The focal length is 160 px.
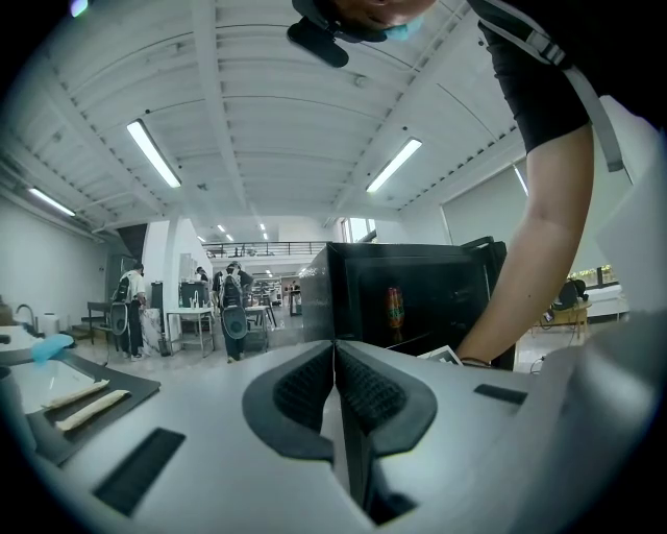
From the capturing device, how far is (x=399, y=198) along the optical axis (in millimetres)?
3594

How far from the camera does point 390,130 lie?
1.741 metres

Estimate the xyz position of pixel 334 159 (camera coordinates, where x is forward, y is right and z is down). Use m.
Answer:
(2.333, 0.001, -1.769)

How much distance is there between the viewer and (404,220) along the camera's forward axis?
402.7 centimetres

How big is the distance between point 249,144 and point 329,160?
4.213 feet

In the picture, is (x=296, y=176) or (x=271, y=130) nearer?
(x=271, y=130)

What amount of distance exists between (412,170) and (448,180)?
94.7 centimetres

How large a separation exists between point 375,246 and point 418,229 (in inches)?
161.82

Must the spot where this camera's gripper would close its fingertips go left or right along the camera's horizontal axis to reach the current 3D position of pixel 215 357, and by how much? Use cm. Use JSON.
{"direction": "left", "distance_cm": 207.7}

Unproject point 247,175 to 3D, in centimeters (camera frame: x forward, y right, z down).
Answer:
(239.1, -154.7, -160.2)

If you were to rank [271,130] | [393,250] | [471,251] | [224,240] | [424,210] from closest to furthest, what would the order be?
[393,250], [471,251], [271,130], [424,210], [224,240]

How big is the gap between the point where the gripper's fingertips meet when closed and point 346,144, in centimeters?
271.4

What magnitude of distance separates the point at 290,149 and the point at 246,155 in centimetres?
69.6

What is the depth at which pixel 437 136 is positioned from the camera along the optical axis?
1749mm

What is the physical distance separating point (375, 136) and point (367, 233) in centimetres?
342.7

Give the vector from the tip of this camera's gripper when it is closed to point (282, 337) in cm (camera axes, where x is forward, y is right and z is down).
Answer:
(269.1, -99.2, 134.4)

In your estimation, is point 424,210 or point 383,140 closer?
point 383,140

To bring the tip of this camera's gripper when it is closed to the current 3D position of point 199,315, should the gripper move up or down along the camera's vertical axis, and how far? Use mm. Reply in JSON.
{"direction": "down", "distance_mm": 937}

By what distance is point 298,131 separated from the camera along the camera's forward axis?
5.705 ft

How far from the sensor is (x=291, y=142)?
1.896m

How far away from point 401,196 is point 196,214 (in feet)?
15.762

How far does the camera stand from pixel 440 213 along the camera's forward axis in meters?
3.069

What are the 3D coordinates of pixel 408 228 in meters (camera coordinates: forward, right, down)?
(3.965, 1.998, -0.977)

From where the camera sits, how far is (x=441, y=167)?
7.961ft

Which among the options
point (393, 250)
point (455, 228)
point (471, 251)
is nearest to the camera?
point (393, 250)

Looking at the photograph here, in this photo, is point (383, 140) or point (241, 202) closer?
point (383, 140)

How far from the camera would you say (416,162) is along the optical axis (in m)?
2.366
